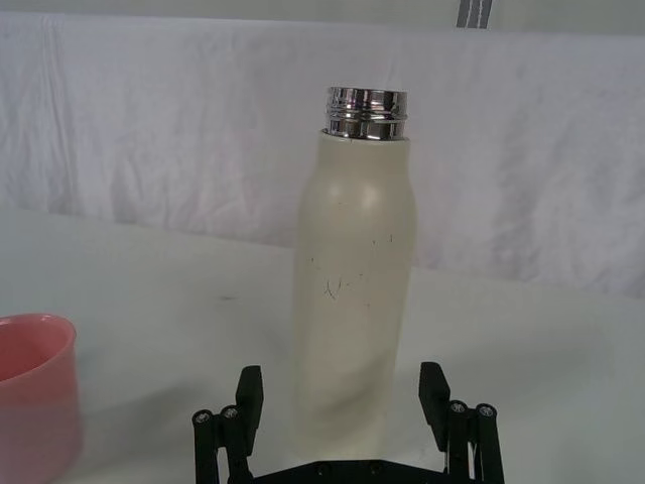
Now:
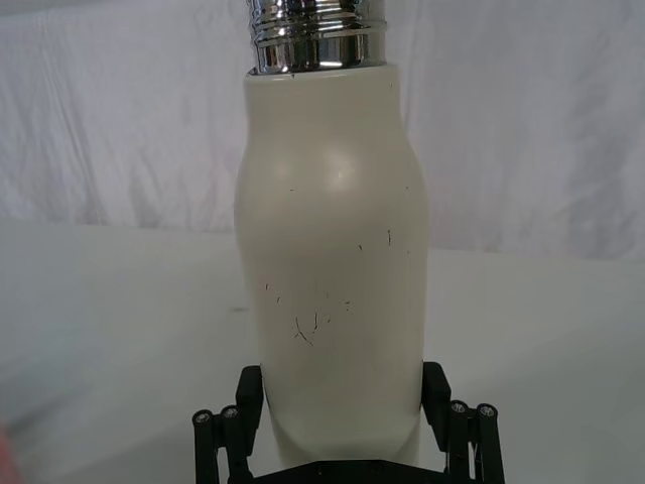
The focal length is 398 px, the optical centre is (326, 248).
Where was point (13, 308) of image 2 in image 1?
[7, 284]
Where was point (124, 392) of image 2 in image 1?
[134, 355]
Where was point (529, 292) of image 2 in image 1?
[459, 300]
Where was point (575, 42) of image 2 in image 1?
[504, 114]
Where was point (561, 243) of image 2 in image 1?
[486, 266]
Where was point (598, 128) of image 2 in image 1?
[517, 179]
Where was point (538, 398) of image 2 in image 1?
[461, 370]
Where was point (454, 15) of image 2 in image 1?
[417, 79]
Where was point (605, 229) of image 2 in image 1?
[518, 257]
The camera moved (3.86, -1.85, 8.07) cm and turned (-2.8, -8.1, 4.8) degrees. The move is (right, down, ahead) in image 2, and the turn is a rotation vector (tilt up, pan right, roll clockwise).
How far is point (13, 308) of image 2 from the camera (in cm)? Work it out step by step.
In image 1: (7, 284)
Lens distortion: small
Without the rotation = (7, 284) rotated by (2.8, 8.1, -4.8) degrees = (94, 284)
Parallax in x = 94 - 13 = 81 px
Pixels from centre = 94 - 326 = -232 px
Depth = (focal length · move right - pixels from centre · move ahead) / parallax = (398 · 3.86 - (-232) · 8.07) / 81 = (1536.28 - (-1872.24)) / 81 = 3408.52 / 81 = 42.1 cm
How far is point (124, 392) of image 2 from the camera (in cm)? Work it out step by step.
In image 1: (134, 355)
Lens distortion: small
Without the rotation = (134, 355) rotated by (2.8, 8.1, -4.8) degrees = (209, 342)
Parallax in x = 209 - 124 = 85 px
Pixels from centre = 209 - 326 = -117 px
Depth = (focal length · move right - pixels from centre · move ahead) / parallax = (398 · 3.86 - (-117) · 8.07) / 85 = (1536.28 - (-944.19)) / 85 = 2480.47 / 85 = 29.2 cm
